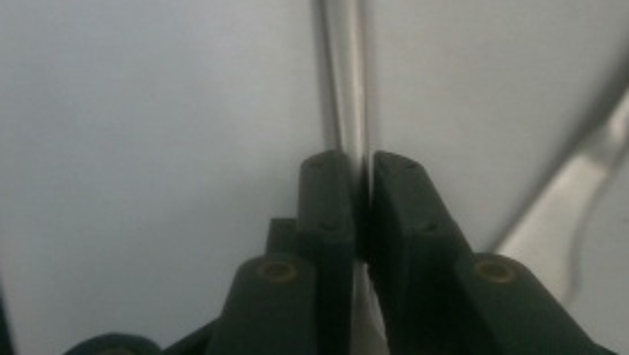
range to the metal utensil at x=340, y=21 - 0.114 m
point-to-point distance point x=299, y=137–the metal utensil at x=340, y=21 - 0.029 m
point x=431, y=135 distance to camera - 0.116 m
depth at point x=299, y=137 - 0.115 m
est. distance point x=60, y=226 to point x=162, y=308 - 0.030 m
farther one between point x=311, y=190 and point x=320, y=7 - point x=320, y=7
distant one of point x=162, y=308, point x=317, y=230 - point x=162, y=308
